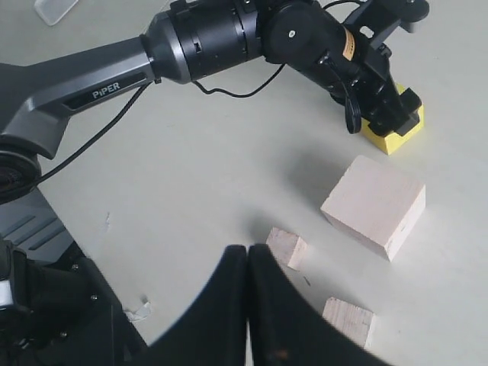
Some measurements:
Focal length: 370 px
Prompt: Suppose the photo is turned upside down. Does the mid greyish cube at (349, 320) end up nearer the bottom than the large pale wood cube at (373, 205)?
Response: no

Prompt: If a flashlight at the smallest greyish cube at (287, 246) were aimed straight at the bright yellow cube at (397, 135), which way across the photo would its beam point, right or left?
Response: right

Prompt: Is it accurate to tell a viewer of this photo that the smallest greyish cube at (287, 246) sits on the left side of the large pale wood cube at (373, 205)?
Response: yes

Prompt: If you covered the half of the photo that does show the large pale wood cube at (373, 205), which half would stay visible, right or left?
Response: left

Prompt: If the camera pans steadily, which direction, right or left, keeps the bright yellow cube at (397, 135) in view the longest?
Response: right

